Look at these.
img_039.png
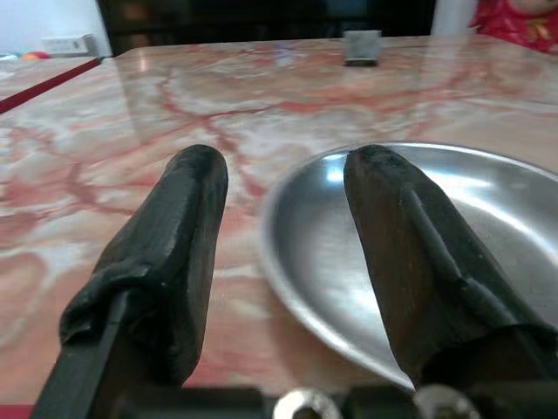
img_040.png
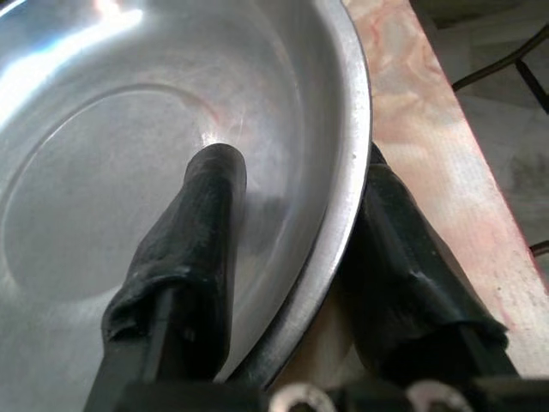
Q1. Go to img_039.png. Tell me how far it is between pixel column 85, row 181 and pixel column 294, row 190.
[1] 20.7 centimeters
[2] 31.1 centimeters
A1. [1] 20.7 centimeters

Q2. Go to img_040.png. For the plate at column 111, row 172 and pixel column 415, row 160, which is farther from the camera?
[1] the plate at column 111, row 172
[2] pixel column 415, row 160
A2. [1] the plate at column 111, row 172

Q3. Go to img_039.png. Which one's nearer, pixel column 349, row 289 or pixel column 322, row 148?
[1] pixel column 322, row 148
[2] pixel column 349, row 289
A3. [2] pixel column 349, row 289

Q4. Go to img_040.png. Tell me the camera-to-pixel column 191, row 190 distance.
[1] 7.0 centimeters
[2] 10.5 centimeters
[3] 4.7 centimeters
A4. [1] 7.0 centimeters

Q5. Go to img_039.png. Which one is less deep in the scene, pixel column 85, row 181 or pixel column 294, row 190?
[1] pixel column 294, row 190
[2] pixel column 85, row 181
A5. [1] pixel column 294, row 190

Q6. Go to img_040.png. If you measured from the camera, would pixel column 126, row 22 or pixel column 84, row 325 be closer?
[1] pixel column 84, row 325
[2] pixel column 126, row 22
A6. [1] pixel column 84, row 325

